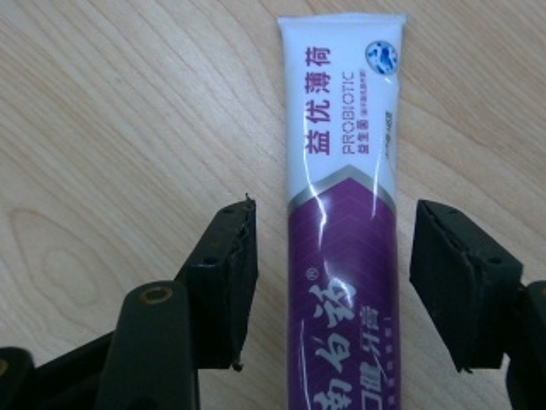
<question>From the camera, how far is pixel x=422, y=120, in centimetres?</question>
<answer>13.3 centimetres from the camera.</answer>
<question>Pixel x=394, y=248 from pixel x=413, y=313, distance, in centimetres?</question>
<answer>It's about 4.4 centimetres.</answer>
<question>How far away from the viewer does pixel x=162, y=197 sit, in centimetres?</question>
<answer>Close to 14.0 centimetres.</answer>
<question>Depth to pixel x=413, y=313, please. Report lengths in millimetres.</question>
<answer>Close to 126 millimetres.</answer>
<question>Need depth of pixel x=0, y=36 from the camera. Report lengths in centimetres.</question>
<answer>Depth: 15.6 centimetres.</answer>
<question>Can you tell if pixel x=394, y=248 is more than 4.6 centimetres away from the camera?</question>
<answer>yep</answer>
